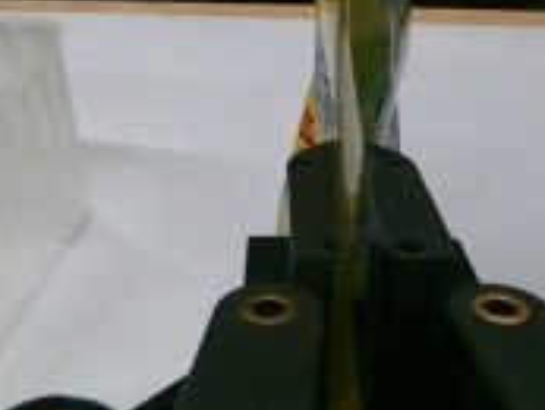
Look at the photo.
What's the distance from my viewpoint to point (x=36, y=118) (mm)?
265 millimeters
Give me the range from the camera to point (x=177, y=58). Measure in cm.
44.8 centimeters
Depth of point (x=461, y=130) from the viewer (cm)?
35.5 centimeters
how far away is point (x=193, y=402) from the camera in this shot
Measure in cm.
6.1 centimeters
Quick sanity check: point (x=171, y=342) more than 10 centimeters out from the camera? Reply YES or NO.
YES
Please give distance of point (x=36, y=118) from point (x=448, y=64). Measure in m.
0.253 meters
